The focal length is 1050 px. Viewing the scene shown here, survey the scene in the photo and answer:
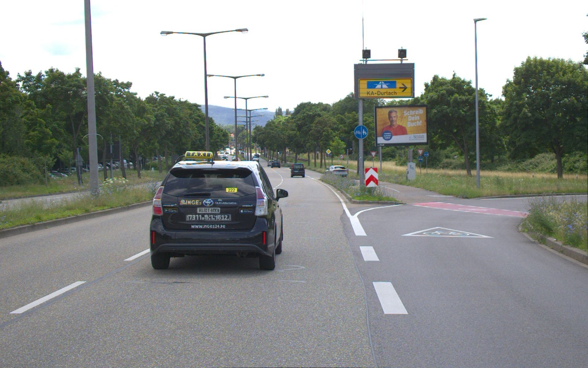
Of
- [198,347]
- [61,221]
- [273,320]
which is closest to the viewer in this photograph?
[198,347]

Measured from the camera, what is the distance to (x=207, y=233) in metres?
13.5

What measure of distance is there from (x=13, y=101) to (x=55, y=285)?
177ft

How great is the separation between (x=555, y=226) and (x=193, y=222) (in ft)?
33.0

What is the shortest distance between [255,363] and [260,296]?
3.96 meters

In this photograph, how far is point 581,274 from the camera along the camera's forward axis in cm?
1458

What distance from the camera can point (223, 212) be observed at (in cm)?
1362

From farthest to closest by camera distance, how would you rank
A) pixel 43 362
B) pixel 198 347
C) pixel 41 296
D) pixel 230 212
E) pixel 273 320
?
pixel 230 212, pixel 41 296, pixel 273 320, pixel 198 347, pixel 43 362

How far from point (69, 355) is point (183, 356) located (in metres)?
0.87

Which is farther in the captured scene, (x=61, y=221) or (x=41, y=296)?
(x=61, y=221)

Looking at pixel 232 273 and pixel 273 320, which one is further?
pixel 232 273

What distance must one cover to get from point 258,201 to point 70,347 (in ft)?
17.5

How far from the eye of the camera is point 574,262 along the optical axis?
16361mm

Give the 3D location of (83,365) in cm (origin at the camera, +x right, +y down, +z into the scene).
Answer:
(-153, 135, 769)

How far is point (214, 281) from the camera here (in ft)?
43.7

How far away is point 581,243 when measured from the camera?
18.4 m

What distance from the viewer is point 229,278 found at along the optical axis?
1372 cm

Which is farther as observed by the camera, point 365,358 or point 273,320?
point 273,320

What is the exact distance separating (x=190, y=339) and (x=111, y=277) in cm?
488

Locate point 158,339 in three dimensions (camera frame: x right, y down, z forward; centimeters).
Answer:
(-113, 133, 884)

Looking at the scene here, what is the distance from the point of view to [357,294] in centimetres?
1202

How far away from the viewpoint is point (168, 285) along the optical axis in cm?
1288

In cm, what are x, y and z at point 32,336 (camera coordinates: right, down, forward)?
(-222, 132, 895)
